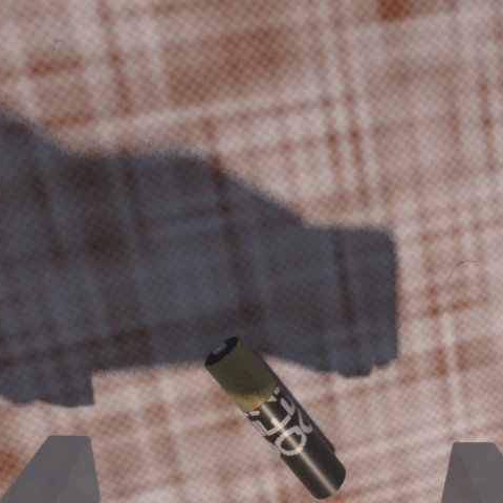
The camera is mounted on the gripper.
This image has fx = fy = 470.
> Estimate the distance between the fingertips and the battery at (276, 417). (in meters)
0.023 meters
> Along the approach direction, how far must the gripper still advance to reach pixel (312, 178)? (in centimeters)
4.7 centimeters
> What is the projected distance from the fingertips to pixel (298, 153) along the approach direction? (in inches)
1.9 inches
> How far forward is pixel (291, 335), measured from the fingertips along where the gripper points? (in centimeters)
3.7 centimeters
